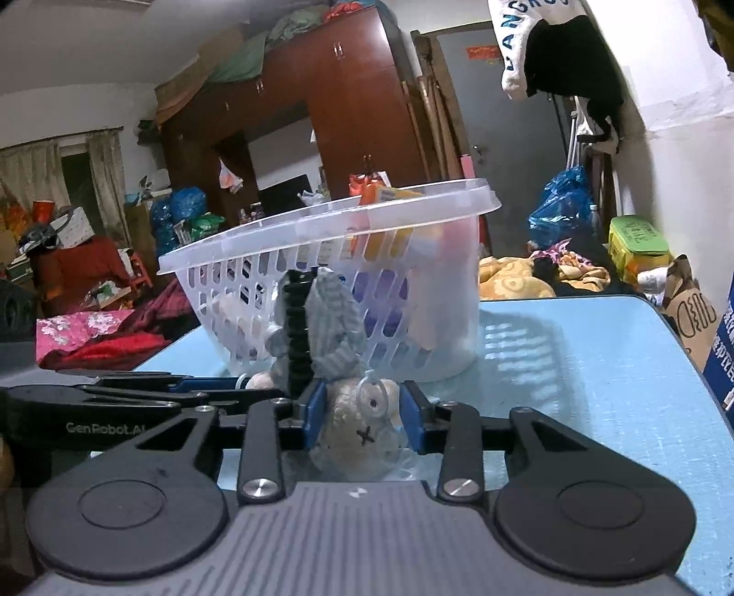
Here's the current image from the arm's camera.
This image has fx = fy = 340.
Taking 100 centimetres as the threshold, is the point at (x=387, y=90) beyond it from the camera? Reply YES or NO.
YES
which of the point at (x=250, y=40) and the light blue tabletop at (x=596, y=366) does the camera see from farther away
point at (x=250, y=40)
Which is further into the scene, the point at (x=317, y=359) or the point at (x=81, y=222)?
point at (x=81, y=222)
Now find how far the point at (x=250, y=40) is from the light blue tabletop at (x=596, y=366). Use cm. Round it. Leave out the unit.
334
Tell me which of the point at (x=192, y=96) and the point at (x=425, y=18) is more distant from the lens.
point at (x=192, y=96)
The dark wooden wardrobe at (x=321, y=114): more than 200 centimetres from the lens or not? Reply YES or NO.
YES
